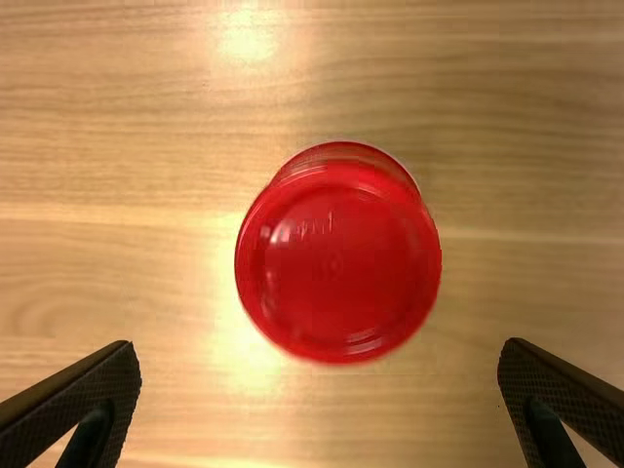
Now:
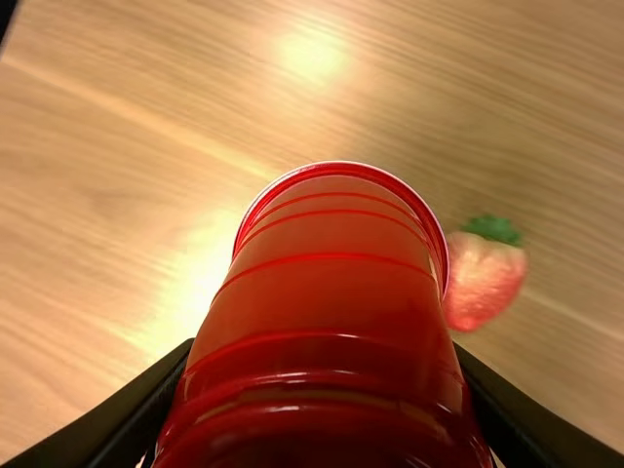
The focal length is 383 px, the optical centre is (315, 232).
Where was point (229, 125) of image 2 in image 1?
[9, 178]
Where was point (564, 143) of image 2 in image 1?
[400, 23]
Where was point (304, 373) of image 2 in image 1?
moved
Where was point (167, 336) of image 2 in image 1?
hidden
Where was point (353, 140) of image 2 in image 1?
[145, 136]
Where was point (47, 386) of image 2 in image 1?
out of view
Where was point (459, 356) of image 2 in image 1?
on the gripper
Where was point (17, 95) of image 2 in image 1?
out of view
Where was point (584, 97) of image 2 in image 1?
out of view
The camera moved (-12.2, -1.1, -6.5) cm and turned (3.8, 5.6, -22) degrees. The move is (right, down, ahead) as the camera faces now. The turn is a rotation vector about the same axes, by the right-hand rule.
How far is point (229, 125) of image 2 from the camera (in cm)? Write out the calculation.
Same point in image 1: (9, 178)
Lens distortion: small
With the camera's turn undone = (9, 178) rotated by (-3.8, -5.6, 22) degrees = (-8, 75)
Parallax in x = -8 - 229 = -237 px
Pixels from centre = -8 - 315 = -323 px
Depth = (focal length * move right - pixels from centre * move ahead) / parallax = (383 * (-12.2) - (-323) * (-6.5)) / (-237) = (-4672.6 - 2099.5) / (-237) = -6772.1 / (-237) = 28.6 cm
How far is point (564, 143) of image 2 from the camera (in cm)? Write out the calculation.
Same point in image 1: (400, 23)
Lens distortion: small
With the camera's turn undone = (400, 23) rotated by (-3.8, -5.6, 22) degrees = (423, 96)
Parallax in x = 423 - 564 = -141 px
Pixels from centre = 423 - 315 = 108 px
Depth = (focal length * move right - pixels from centre * move ahead) / parallax = (383 * (-12.2) - 108 * (-6.5)) / (-141) = (-4672.6 - (-702)) / (-141) = -3970.6 / (-141) = 28.2 cm
